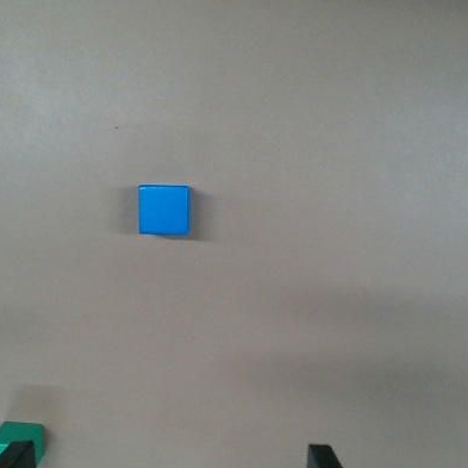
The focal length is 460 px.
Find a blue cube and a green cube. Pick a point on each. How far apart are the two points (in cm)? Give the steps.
Blue cube: pixel (164, 211), depth ≈ 46.5 cm
Green cube: pixel (18, 431), depth ≈ 56.2 cm
Difference in the image plane ≈ 31.6 cm
Depth difference = 56.2 − 46.5 = 9.7 cm
Distance = √(difference in the image plane² + depth difference²) = √(31.6² + 9.7²) = 33.1 cm
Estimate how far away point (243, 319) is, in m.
0.546
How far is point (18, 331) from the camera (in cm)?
55.1
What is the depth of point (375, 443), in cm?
58.3
